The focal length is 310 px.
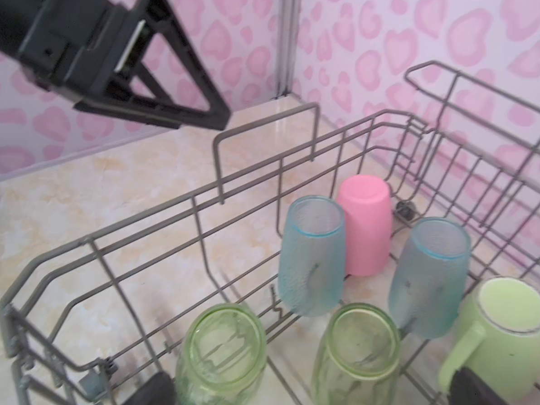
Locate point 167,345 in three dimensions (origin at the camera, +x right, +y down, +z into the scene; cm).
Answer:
(-11.3, 15.2, 35.7)

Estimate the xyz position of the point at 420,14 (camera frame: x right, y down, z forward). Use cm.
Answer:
(25.4, -29.3, 48.9)

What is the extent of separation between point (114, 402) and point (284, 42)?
729 mm

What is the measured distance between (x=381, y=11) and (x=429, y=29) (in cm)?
10.3

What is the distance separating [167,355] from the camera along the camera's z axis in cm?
35.4

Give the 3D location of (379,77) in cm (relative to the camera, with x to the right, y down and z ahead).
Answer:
(22.1, -23.2, 59.0)

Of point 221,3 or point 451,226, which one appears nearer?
point 451,226

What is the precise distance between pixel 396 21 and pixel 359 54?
3.90 inches

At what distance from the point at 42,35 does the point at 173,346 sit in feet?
0.980

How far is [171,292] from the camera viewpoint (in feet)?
1.336

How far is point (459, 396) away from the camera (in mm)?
78

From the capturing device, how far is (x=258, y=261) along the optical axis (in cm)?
44.3

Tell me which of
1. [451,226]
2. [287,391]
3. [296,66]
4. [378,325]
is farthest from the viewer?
[296,66]

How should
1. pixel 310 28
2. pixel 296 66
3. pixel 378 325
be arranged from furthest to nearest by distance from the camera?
1. pixel 296 66
2. pixel 310 28
3. pixel 378 325

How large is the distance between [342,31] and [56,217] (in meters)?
0.597

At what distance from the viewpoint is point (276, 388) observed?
1.085ft

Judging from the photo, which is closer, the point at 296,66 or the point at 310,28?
the point at 310,28

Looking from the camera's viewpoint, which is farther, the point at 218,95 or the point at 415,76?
the point at 415,76

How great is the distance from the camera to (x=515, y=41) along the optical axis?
39.3cm

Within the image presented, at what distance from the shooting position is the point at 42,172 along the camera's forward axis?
0.551 m

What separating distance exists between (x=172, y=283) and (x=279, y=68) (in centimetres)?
58.9

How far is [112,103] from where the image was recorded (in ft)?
0.547

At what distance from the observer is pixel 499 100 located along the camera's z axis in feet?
1.408
